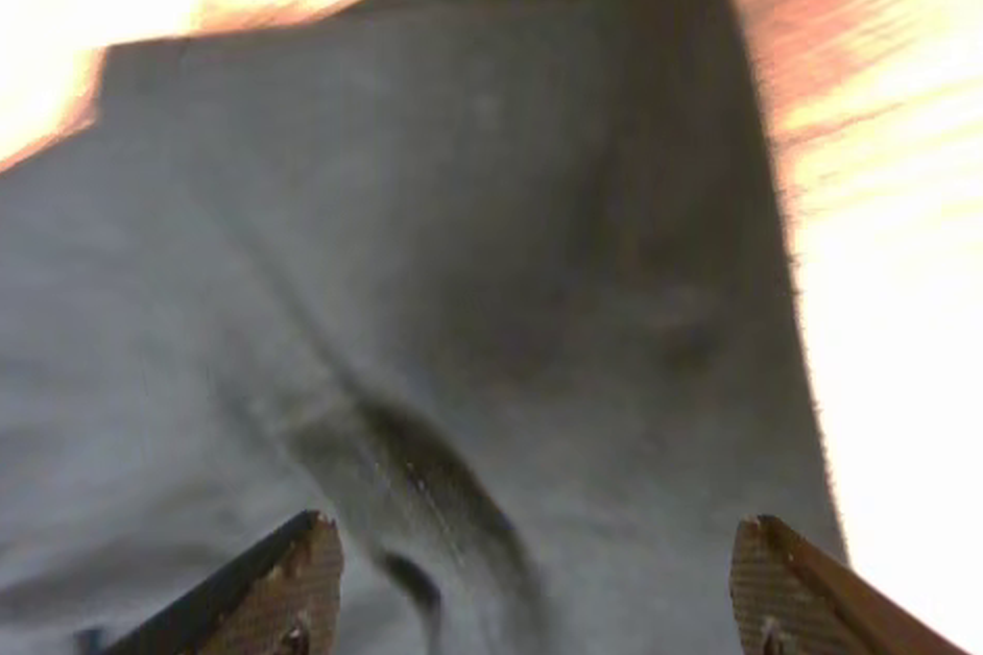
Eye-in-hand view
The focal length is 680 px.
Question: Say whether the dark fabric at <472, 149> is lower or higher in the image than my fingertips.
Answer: Higher

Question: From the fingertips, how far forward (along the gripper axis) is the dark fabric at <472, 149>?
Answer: 2.9 in

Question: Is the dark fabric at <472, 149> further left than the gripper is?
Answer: Yes

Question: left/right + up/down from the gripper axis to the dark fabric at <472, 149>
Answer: 0.5 in left, 1.6 in up

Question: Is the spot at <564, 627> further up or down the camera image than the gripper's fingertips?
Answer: Down

